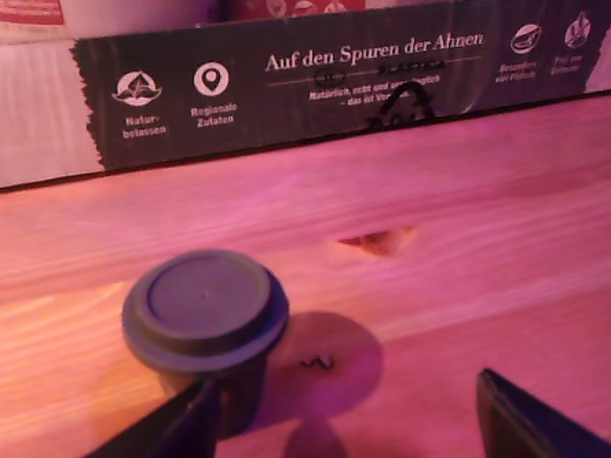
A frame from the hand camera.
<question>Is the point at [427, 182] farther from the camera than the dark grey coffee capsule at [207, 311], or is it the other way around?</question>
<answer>point at [427, 182]</answer>
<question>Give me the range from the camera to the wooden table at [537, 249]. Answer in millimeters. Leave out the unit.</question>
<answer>215</answer>
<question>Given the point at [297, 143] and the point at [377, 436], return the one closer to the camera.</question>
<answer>point at [377, 436]</answer>
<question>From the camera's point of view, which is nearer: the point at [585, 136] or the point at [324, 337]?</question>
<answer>point at [324, 337]</answer>
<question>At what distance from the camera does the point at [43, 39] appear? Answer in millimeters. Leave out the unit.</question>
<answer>201</answer>
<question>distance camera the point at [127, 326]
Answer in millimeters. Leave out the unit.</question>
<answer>133</answer>
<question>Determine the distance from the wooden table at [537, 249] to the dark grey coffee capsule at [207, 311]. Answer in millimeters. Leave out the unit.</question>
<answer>131</answer>
